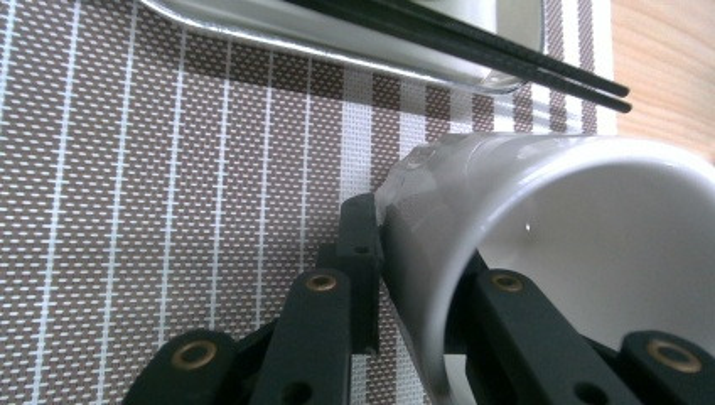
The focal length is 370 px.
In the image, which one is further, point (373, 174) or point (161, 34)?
point (373, 174)

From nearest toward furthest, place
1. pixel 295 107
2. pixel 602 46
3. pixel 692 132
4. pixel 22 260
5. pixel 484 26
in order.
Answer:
pixel 22 260
pixel 295 107
pixel 484 26
pixel 602 46
pixel 692 132

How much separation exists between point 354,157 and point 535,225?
8.3 centimetres

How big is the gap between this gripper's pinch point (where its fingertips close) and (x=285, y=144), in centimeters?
4.2

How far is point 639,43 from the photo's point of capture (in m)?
0.203

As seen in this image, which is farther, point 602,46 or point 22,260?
point 602,46

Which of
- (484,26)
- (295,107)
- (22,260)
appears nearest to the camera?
(22,260)

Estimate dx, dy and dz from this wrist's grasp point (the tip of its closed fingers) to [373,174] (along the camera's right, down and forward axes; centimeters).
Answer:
(-0.4, -1.7, 1.5)

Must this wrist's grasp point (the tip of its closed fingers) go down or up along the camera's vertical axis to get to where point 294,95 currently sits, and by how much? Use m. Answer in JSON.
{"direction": "up", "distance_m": 0.042}

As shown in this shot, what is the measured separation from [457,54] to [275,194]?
2.96 inches

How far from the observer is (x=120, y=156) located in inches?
3.85

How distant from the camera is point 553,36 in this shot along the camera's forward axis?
0.174 m

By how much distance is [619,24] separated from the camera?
19.7 centimetres

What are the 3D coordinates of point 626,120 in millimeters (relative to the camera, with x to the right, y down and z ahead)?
(143, -44, 192)

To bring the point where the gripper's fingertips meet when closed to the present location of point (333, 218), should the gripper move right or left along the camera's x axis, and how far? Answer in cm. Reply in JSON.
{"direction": "left", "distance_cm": 1.8}

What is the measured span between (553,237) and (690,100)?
6.36 inches

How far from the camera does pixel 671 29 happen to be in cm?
21.8

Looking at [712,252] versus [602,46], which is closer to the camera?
[712,252]

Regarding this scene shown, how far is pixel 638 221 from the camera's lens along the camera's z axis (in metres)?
0.103

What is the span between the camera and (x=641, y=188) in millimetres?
94

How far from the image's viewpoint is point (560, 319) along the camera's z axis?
6.1cm

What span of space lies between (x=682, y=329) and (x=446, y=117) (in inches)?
3.80

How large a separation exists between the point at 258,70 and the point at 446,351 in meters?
0.096

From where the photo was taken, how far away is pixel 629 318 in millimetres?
111

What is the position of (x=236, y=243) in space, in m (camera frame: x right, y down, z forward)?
(-0.036, 0.012, 0.108)

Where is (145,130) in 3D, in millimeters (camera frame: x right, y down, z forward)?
(-59, -20, 101)

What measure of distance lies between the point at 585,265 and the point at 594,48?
0.121 meters
